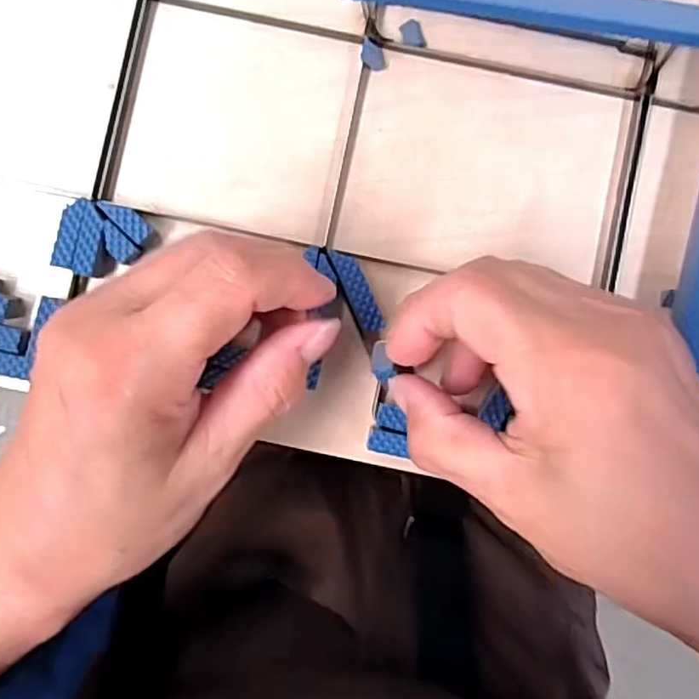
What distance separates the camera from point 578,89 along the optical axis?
0.839 feet

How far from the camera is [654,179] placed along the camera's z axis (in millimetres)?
257

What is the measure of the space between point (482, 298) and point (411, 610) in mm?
255

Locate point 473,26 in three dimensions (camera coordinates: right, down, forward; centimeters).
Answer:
(5.2, -13.6, 25.3)

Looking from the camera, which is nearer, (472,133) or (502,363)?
(502,363)

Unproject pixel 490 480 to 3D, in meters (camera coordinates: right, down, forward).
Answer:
(0.041, 0.038, 0.193)

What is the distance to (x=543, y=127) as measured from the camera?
250 mm

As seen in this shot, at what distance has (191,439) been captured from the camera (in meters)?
0.186

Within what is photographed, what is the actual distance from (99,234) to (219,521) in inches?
9.12

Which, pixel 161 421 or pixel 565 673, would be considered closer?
pixel 161 421

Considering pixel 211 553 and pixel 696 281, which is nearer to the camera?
pixel 696 281

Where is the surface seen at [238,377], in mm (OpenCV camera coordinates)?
(-34, 8, 191)

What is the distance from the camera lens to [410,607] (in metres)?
0.378

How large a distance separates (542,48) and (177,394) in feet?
0.673

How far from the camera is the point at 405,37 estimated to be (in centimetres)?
24.6

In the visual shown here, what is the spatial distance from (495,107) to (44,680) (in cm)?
26.5

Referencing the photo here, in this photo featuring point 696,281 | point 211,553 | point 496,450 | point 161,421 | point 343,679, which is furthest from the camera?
point 211,553

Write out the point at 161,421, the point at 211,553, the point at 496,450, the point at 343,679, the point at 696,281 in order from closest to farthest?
the point at 161,421
the point at 496,450
the point at 696,281
the point at 343,679
the point at 211,553

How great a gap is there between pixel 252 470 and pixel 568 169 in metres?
0.287

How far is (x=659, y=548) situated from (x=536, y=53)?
0.630ft

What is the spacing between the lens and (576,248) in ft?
0.840

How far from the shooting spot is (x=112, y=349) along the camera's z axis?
161mm

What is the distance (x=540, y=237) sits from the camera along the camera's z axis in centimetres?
25.5
